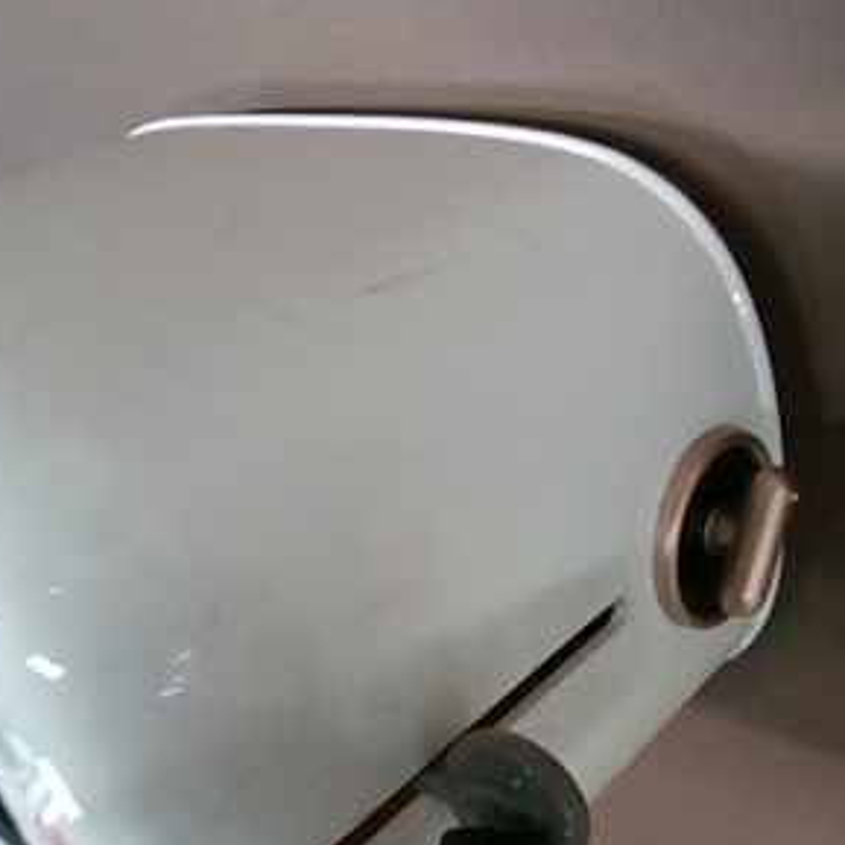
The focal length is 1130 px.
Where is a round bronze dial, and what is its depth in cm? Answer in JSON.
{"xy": [723, 527], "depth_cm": 21.3}
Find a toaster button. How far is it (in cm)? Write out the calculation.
Position in the image: (510, 796)
Opposite edges: (449, 755), (590, 833)
Size in the image = √((590 - 449)² + (833 - 755)²) = 161 px
True size ≈ 2.4 cm
Depth = focal length × true size / size in the image = 1130 × 2.4 / 161 = 16.8 cm
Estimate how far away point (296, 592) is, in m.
0.15
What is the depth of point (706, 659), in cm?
23.7
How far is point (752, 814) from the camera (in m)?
0.32
